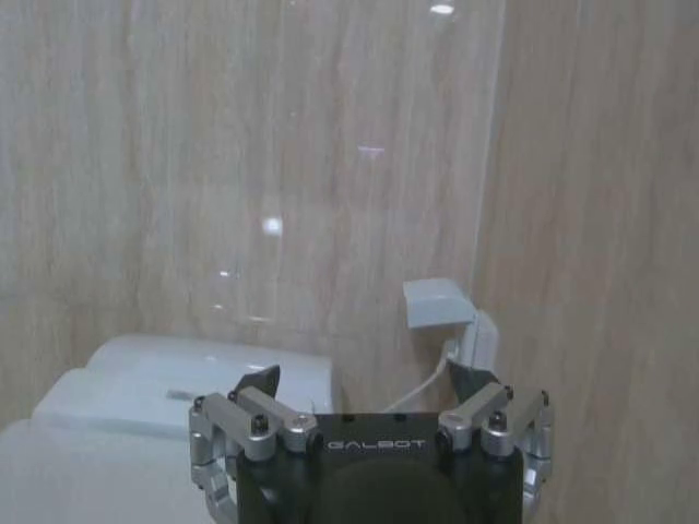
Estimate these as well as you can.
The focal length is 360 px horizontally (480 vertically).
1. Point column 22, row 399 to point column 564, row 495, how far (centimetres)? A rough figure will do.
Roughly 105 centimetres in a straight line.
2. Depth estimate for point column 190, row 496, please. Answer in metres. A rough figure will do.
Somewhere near 0.41 metres.
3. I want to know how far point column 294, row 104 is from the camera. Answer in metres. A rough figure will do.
0.75 metres, roughly.
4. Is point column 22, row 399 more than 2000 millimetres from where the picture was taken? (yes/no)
No.
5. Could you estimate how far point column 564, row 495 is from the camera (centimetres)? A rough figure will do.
About 40 centimetres.
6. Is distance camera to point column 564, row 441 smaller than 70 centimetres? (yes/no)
Yes.
